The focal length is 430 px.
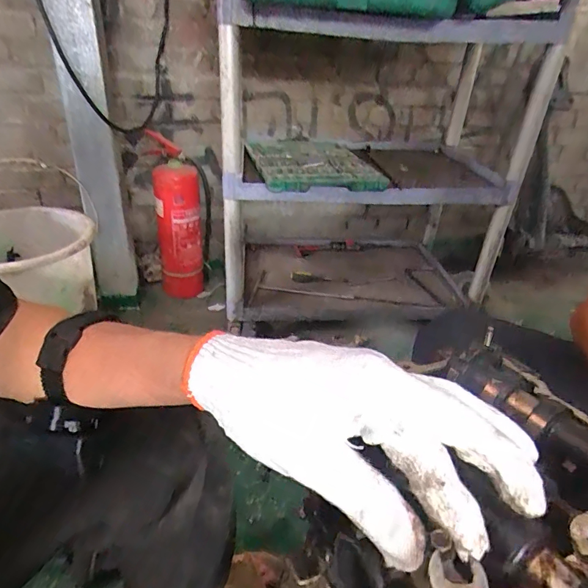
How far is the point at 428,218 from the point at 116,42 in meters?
1.017

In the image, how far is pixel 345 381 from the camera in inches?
7.53

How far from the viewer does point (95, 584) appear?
0.634m

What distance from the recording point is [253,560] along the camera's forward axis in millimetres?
657

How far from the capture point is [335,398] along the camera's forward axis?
19.1 centimetres

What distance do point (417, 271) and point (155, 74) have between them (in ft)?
3.032

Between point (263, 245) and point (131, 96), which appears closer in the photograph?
point (131, 96)

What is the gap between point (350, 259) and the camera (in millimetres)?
1372

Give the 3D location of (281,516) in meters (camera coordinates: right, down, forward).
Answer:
(-0.022, 0.394, 0.752)

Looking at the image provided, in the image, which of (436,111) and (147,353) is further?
(436,111)

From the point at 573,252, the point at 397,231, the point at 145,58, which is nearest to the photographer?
the point at 145,58

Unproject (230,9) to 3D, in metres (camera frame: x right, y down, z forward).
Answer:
(-0.107, -0.482, 0.721)

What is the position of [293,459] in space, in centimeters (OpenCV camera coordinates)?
(0.0, 7.5, 19.4)

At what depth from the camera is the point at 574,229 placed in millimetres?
1557

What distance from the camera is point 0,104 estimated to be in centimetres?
108.2

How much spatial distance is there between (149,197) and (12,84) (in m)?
0.416

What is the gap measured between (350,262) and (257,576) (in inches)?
37.01

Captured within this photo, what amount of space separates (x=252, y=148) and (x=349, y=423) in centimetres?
97.7

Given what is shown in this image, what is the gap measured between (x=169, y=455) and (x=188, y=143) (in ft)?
3.568

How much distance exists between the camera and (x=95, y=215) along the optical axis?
1.075 m

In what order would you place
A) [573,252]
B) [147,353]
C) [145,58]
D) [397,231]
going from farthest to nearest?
[573,252] > [397,231] > [145,58] > [147,353]

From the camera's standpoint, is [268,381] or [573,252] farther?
[573,252]

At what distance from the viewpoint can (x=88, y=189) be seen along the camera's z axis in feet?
3.515
